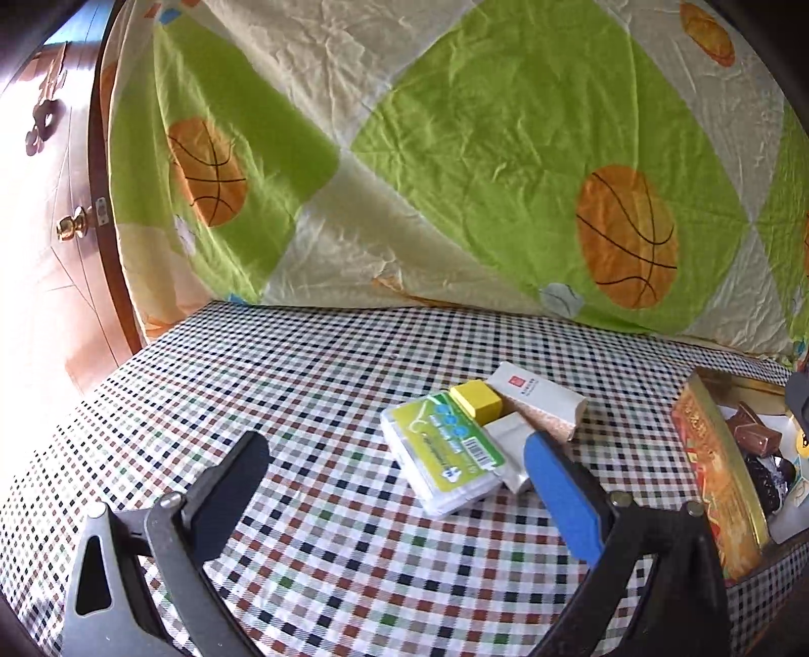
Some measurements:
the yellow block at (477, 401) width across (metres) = 0.03
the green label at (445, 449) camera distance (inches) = 7
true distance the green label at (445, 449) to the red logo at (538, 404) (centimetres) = 8
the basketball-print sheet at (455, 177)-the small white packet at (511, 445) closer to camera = small white packet
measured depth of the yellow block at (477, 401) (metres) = 0.20
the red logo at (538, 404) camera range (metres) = 0.20
